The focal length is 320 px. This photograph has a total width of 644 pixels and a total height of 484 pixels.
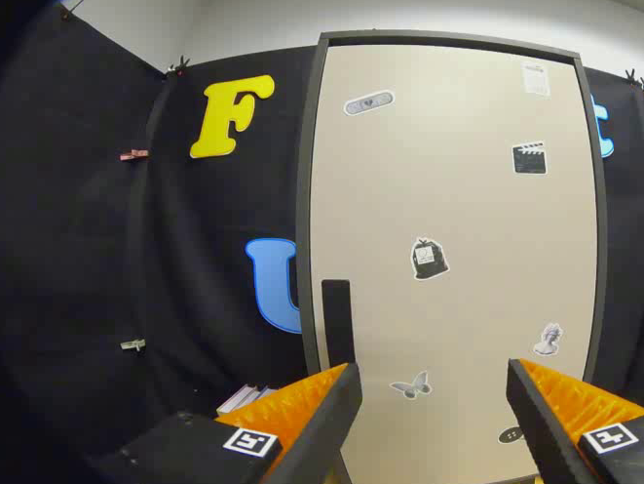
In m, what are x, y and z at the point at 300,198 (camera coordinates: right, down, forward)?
(-0.026, -0.055, 0.361)

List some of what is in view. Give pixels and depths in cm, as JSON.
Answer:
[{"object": "shoe cabinet", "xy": [451, 256], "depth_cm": 31.8}, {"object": "dark vertical handle", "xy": [336, 320], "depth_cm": 35.0}]

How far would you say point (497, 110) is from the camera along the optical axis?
0.300 metres

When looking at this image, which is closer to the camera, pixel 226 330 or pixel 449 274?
pixel 449 274

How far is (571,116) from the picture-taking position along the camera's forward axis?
0.272 m

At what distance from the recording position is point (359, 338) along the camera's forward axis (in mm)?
347

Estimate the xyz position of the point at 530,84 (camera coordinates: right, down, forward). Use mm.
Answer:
(239, -230, 287)

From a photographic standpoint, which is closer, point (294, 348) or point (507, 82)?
point (507, 82)

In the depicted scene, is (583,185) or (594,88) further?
(594,88)

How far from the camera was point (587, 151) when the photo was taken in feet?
0.879

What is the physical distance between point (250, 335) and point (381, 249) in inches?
27.51

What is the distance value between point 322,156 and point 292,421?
0.312m

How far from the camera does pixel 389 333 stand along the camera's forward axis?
0.339 meters

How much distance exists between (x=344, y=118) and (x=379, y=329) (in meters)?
0.277

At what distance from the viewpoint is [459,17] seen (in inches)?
30.14

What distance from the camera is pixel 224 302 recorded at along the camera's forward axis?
911 millimetres

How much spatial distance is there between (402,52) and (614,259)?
0.939m

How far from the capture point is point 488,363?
31.2cm
